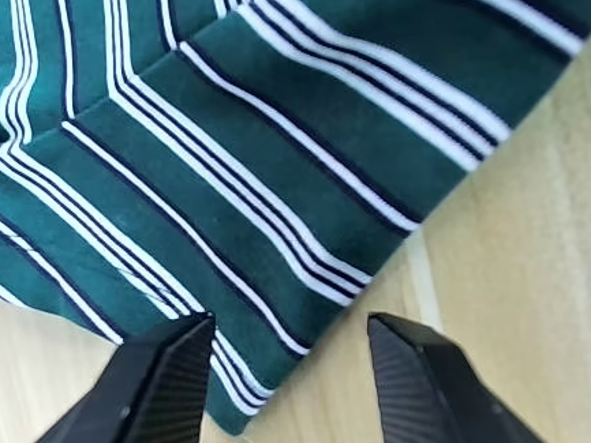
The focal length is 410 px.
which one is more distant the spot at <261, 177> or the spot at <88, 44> the spot at <88, 44>
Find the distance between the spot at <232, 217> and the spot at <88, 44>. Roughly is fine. about 0.07 meters
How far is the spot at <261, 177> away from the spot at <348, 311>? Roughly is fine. about 0.04 meters
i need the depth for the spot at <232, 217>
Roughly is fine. about 0.11 meters
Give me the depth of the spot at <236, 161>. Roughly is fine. about 0.11 meters
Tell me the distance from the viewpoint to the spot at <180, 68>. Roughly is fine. about 0.11 meters
